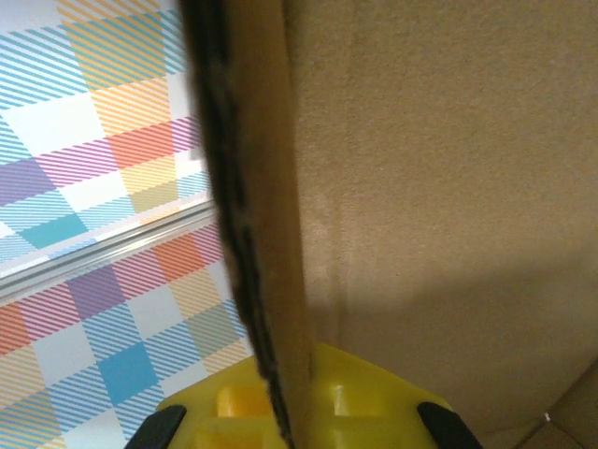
Operator: Looking at this photo, what's the depth of the paper box located at (439,188), in centimetres? Just the number.
Robot: 11.2
Operator: Which of these two is further from the camera: the spot at pixel (174,57), the spot at pixel (557,139)?
Robot: spot at pixel (174,57)
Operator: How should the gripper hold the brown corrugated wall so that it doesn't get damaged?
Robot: Grip it gently but firmly, because squeezing too hard can crush the corrugated layer.
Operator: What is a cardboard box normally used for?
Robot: Storing or shipping things
Operator: Depth estimate for the spot at pixel (94,380), please. (Unit: centimetres) Just the number.
Robot: 68.3
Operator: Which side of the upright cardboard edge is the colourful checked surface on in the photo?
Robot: The colourful checked surface is to the left of the upright cardboard edge.
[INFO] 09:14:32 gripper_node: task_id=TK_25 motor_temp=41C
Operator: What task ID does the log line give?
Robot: TK_25
